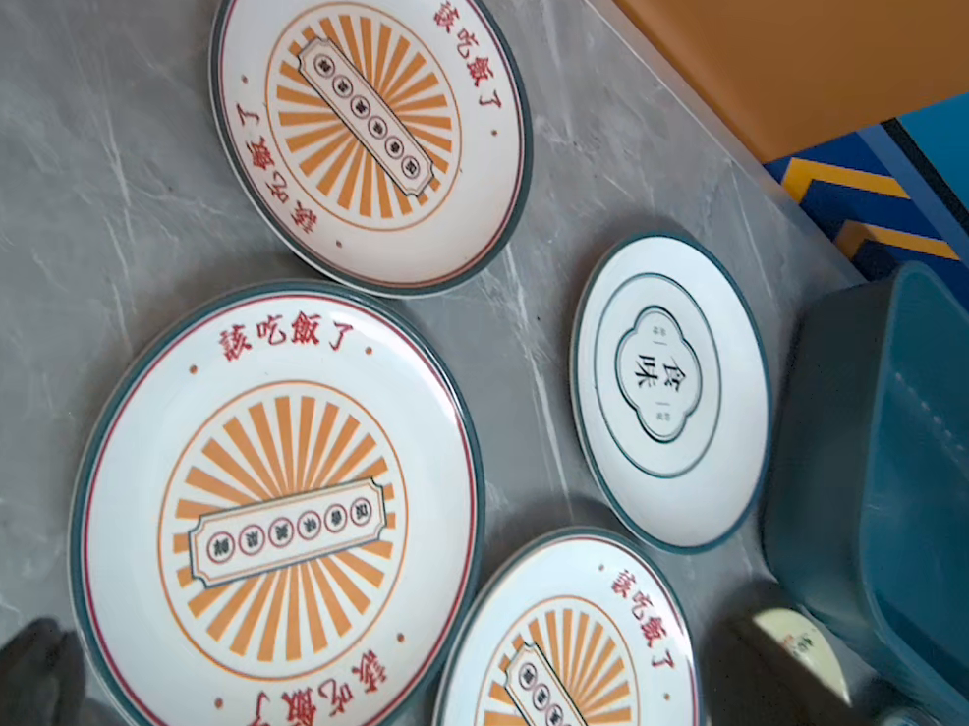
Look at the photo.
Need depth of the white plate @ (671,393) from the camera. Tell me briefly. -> The camera is 16.3 inches from the white plate @ (671,393).
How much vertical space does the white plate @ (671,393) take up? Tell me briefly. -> It stands 0.6 inches high.
